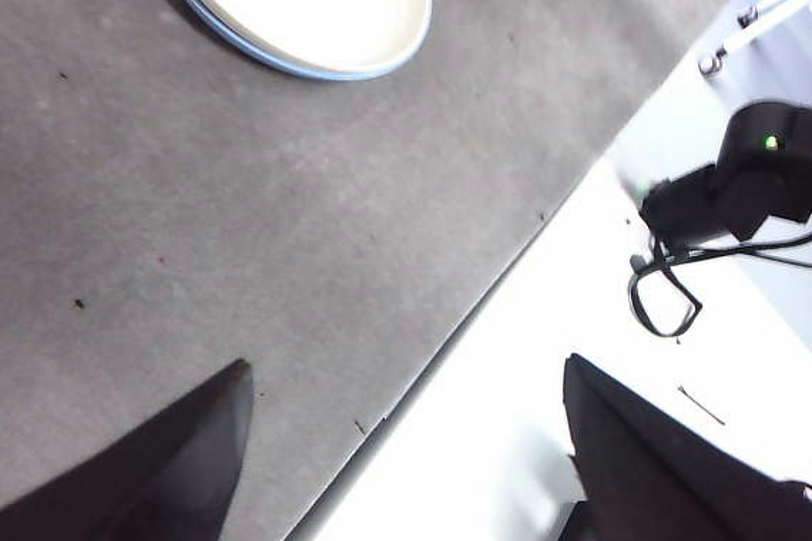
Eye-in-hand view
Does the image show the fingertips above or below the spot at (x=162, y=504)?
Above
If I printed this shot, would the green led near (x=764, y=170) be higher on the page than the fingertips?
Yes
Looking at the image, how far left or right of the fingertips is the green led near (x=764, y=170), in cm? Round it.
24cm right
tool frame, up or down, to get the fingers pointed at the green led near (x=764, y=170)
Down
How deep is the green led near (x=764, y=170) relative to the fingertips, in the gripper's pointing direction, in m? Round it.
About 0.33m
